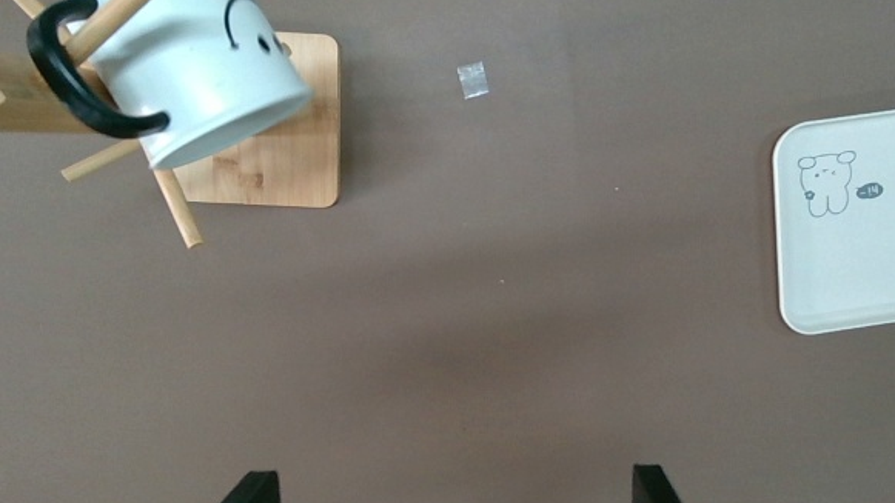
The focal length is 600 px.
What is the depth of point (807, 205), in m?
0.599
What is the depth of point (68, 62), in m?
0.246
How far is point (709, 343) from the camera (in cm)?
62.4
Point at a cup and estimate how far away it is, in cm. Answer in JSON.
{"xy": [201, 76], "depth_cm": 27.2}
